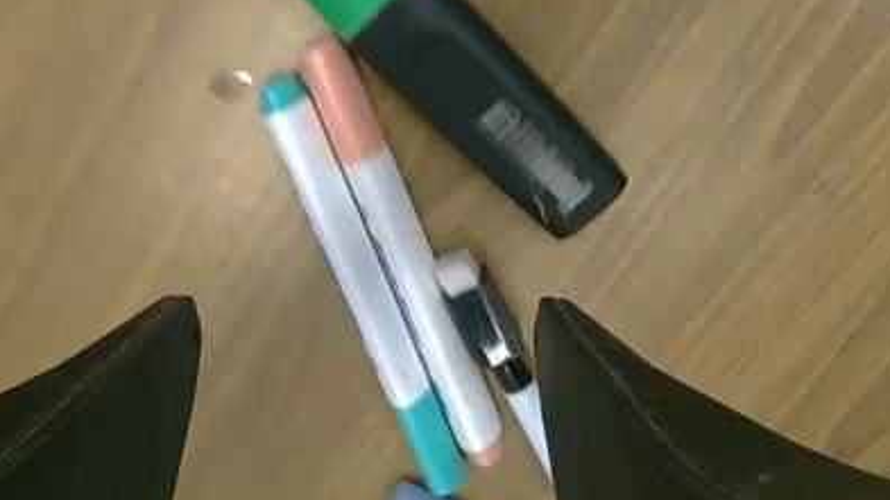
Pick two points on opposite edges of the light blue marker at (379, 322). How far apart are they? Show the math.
Physical size: about 12.4 cm
Endpoints: (274, 79), (453, 490)
Apparent size = sqrt((453 - 274)^2 + (490 - 79)^2) = 448 px
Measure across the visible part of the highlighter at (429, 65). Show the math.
Physical size: about 2.6 cm
Endpoints: (401, 93), (481, 16)
Apparent size = sqrt((481 - 401)^2 + (93 - 16)^2) = 111 px
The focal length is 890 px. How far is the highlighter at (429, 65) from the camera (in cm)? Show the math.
Distance from the camera = focal length * physical size / apparent size = 890 * 2.6 / 111 = 20.8 cm
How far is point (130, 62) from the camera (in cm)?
22.8
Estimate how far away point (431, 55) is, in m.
0.20
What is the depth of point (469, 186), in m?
0.23
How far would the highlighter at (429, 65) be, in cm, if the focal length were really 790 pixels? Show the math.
Distance from the camera = focal length * physical size / apparent size = 790 * 2.6 / 111 = 18.5 cm
